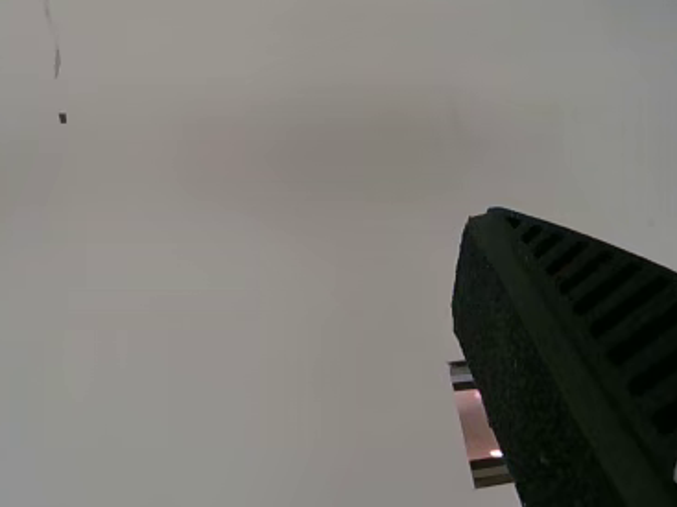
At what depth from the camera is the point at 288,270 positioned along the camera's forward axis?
37.8 cm

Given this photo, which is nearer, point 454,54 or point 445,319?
point 445,319

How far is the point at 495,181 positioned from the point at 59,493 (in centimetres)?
28.3

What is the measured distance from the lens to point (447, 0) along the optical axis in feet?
1.529

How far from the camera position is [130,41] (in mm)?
394

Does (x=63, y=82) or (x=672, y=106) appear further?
(x=672, y=106)

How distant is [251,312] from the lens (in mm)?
365

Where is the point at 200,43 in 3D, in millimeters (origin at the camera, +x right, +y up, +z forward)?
(-81, 123, 406)

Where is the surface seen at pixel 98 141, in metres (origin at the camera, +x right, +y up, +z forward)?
(-0.129, 0.060, 0.371)

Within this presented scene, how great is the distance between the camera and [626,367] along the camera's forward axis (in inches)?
3.40

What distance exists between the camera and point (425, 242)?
405mm

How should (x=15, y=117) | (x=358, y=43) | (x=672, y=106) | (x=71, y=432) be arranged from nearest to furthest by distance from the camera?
(x=71, y=432) → (x=15, y=117) → (x=358, y=43) → (x=672, y=106)

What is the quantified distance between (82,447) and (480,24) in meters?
0.344

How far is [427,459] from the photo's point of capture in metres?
0.368

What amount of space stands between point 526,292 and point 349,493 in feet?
0.903

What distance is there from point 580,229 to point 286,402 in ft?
0.658

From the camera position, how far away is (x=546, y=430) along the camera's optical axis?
8.9cm

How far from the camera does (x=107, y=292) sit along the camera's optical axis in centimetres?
34.8

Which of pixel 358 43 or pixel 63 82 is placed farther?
pixel 358 43

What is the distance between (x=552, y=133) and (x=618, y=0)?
130mm

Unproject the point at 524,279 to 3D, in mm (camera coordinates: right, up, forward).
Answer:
(25, -3, 101)

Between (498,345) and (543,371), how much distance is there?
15 millimetres

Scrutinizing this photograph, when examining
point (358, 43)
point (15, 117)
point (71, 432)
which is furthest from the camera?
point (358, 43)
